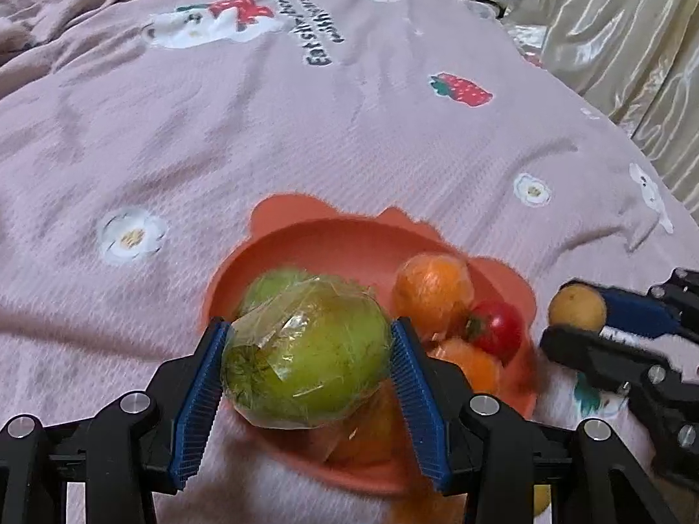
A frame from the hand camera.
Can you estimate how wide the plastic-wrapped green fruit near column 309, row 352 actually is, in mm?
Something like 48 millimetres.
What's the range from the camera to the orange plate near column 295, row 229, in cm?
About 19.6 centimetres.
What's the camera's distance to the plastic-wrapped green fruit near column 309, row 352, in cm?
Estimated at 9.2 centimetres.
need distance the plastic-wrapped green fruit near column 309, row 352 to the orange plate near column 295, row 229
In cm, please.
The distance is about 10.8 centimetres.
